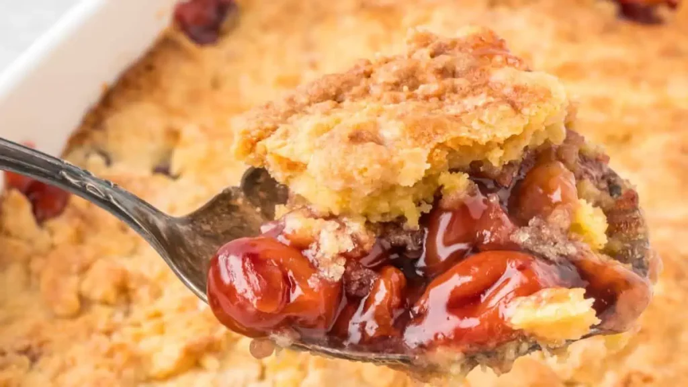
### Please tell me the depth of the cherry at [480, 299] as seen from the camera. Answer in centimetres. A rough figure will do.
17 centimetres

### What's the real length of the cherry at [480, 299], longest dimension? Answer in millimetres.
28 millimetres

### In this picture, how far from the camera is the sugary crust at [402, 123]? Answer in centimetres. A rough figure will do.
18 centimetres

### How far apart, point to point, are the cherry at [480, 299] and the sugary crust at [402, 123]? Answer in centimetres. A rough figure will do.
3 centimetres

